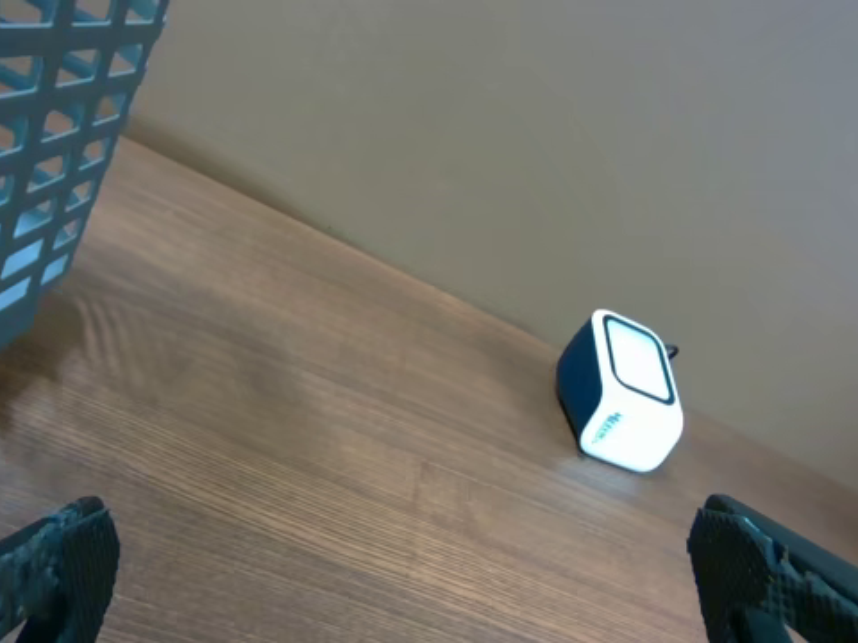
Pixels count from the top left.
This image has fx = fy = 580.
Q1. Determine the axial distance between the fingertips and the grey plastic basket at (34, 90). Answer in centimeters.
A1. approx. 13.8 centimeters

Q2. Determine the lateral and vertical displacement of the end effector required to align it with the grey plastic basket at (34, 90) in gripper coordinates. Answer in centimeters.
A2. left by 12.5 centimeters / up by 5.7 centimeters

